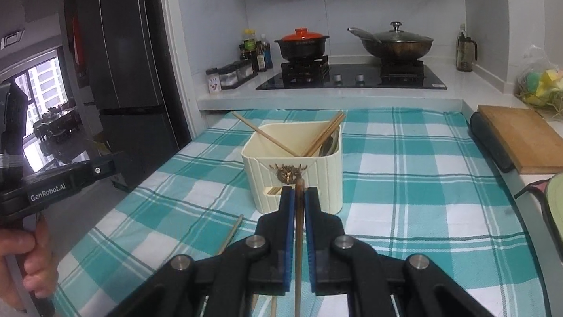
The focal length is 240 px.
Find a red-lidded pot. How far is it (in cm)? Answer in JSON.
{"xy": [301, 46], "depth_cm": 98.4}
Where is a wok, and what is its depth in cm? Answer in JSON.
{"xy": [395, 44], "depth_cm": 80.9}
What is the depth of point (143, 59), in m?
0.904
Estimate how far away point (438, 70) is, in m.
0.986
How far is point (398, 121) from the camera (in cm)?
68.0
